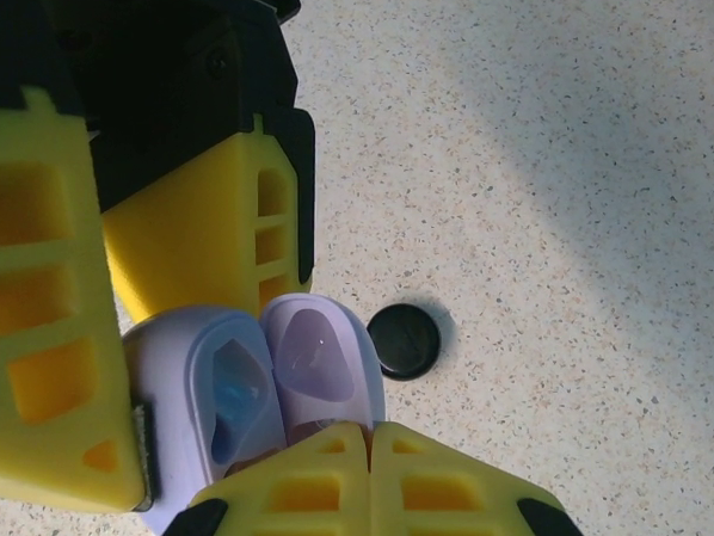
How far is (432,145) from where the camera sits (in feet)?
1.125

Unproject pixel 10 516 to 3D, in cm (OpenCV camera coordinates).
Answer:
(-23.5, 16.9, 31.6)

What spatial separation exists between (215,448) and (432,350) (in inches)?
8.64

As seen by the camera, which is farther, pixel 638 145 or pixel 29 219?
pixel 638 145

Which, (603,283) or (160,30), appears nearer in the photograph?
(160,30)

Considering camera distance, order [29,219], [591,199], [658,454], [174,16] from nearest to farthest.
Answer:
1. [29,219]
2. [174,16]
3. [658,454]
4. [591,199]

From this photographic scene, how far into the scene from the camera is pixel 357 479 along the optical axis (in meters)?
0.067

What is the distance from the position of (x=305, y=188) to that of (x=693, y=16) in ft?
1.254

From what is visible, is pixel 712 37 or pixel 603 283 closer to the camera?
pixel 603 283

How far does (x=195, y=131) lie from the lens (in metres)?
0.101

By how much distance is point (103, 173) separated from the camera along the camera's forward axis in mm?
114

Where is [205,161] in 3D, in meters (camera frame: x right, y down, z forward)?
(-0.032, -0.023, 0.101)

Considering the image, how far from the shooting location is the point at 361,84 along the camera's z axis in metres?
0.364

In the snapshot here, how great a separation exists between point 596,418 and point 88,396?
0.963ft

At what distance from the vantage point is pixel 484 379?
298 mm

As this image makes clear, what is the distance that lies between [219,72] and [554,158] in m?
0.288

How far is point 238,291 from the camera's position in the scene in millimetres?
101

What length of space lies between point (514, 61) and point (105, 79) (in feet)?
1.079

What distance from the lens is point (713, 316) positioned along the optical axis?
288 mm

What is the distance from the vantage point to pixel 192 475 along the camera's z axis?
0.080 metres

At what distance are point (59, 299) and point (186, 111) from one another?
54mm

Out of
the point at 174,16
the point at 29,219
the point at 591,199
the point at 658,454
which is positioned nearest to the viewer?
the point at 29,219

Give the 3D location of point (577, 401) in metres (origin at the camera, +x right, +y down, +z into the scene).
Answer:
(0.137, 0.083, 0.287)
